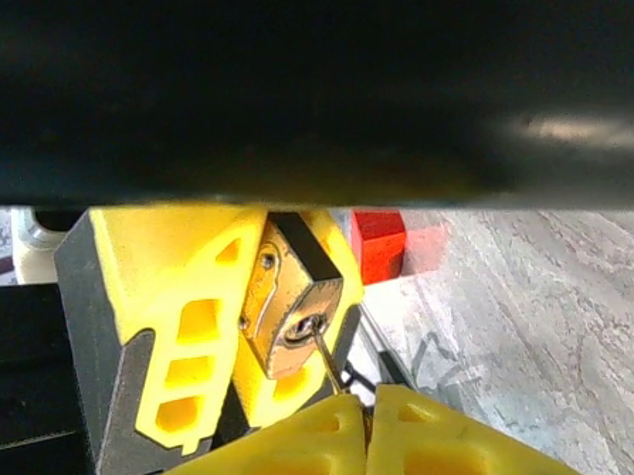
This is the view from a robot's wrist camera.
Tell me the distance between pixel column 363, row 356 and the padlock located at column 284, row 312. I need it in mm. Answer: Pixel column 363, row 356 and the padlock located at column 284, row 312 sit about 511 mm from each other.
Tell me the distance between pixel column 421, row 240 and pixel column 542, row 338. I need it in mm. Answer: Pixel column 421, row 240 and pixel column 542, row 338 sit about 140 mm from each other.
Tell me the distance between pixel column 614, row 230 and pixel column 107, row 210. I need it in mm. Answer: Pixel column 614, row 230 and pixel column 107, row 210 sit about 118 mm from each other.
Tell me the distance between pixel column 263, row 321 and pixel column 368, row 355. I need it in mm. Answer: Pixel column 263, row 321 and pixel column 368, row 355 sit about 488 mm from each other.
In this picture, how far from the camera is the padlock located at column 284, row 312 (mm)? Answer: The depth of the padlock located at column 284, row 312 is 110 mm.
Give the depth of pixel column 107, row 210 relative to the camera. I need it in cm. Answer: The estimated depth of pixel column 107, row 210 from the camera is 12.1 cm.
